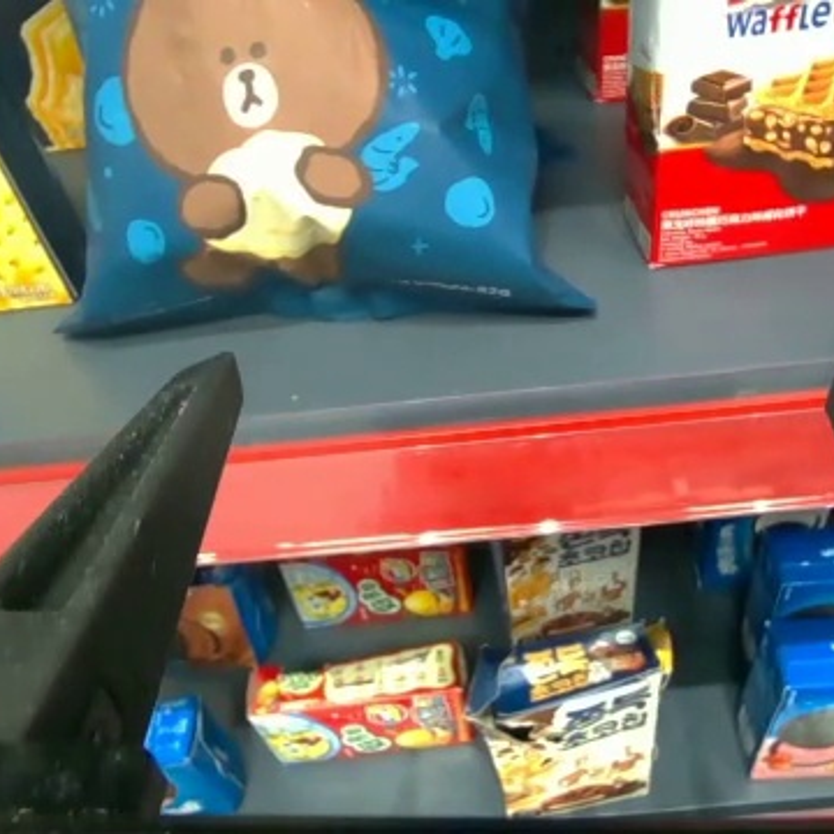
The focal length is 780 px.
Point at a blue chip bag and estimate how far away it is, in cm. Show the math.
Position in the image: (313, 135)
Edges: (89, 167), (536, 167)
Span in pixels = 536 - 89 = 447 px
Actual span ~ 14.9 cm
Distance from the camera = focal length * actual span / span in pixels = 780 * 14.9 / 447 = 26.0 cm
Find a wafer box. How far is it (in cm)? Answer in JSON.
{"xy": [781, 89], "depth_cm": 26.1}
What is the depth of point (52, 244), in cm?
30.0
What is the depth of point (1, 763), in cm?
6.4
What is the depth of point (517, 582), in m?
0.547
